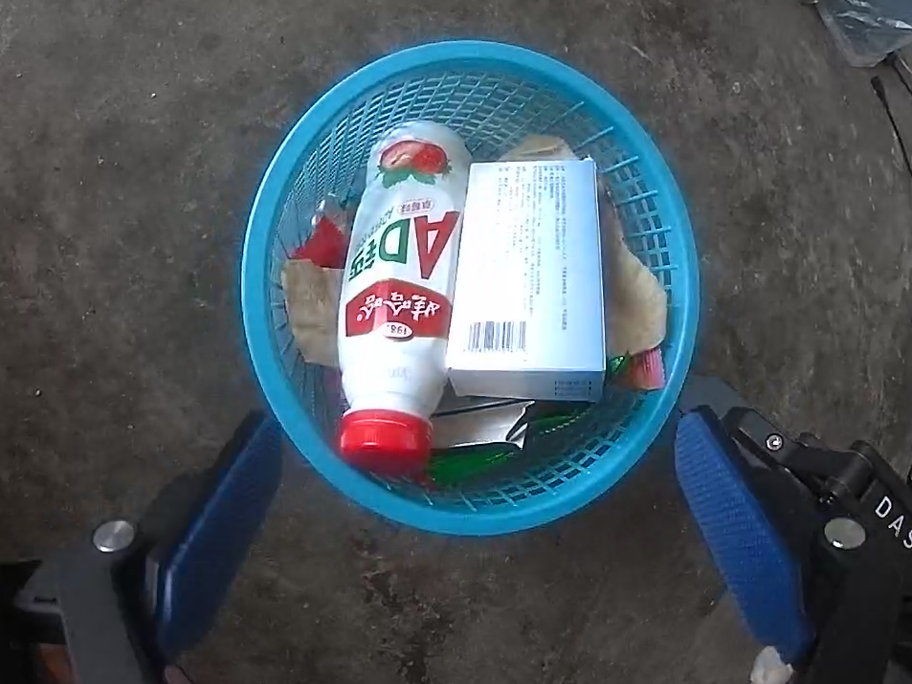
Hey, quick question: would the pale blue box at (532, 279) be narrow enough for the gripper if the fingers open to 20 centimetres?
yep
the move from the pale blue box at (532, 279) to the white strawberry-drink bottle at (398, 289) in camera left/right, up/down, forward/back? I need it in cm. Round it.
left by 6 centimetres, down by 0 centimetres, back by 1 centimetre
